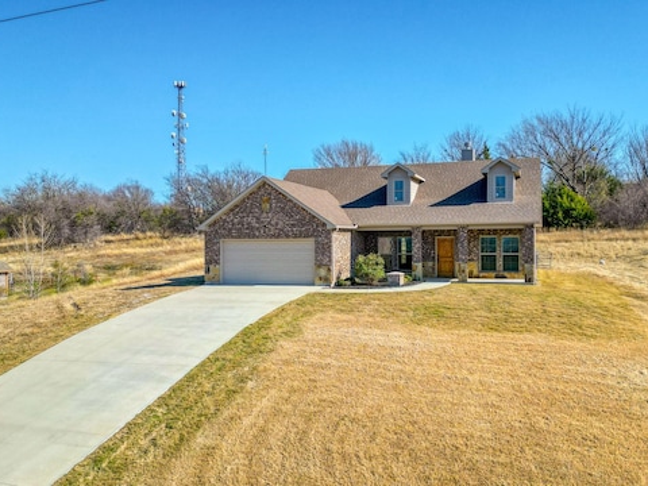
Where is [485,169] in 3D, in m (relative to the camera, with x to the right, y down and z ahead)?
(7.34, -3.34, 21.19)

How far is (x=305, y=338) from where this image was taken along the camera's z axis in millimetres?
11922

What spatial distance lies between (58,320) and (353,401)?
1080 centimetres

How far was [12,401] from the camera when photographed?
947 cm

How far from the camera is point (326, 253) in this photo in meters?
19.3

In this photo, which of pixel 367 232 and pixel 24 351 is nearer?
pixel 24 351

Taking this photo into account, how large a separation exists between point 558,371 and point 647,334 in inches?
187

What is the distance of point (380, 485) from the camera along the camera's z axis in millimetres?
6336

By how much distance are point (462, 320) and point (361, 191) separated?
12.4 metres

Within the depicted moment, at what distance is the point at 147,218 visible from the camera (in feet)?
174

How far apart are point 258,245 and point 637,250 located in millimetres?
25105

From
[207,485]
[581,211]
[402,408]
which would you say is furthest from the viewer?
[581,211]

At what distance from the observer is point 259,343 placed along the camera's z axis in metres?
11.6

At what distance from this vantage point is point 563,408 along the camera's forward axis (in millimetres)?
8095

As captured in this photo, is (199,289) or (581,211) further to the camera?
(581,211)

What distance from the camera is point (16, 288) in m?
29.8

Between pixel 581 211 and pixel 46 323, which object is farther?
pixel 581 211

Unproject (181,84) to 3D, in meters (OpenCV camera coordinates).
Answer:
(-14.89, -16.68, 50.79)

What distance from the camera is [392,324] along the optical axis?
13.2 metres

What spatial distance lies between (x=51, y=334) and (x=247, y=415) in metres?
8.15

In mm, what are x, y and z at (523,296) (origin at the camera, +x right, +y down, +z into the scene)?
(6949, 1858, 16188)

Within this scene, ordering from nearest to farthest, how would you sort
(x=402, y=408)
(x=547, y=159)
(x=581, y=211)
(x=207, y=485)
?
(x=207, y=485) → (x=402, y=408) → (x=581, y=211) → (x=547, y=159)

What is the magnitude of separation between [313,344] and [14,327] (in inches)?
378
